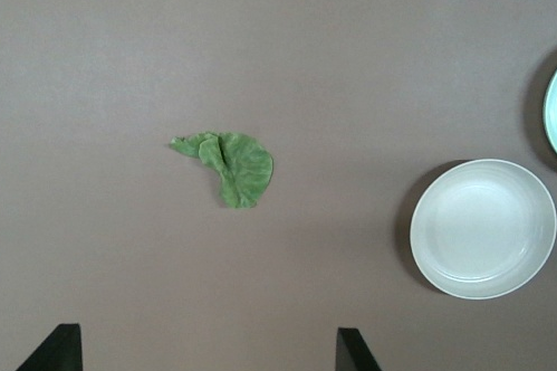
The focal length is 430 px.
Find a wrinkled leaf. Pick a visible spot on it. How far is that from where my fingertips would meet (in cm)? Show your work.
Where the fingertips would meet: at (209, 349), depth: about 16.4 cm
Wrinkled leaf: at (241, 161), depth: about 60.3 cm
Forward = object depth - fingertip depth = 60.3 - 16.4 = 43.9 cm
Right of the fingertips: about 1.7 cm
Down from the fingertips: about -9.6 cm
Total distance = sqrt(forward^2 + right^2 + down^2) = sqrt(43.9^2 + 1.7^2 + (-9.6)^2) = 45.0 cm
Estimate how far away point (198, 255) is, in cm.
63.3
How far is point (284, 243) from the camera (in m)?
0.626
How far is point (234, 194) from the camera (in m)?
0.612
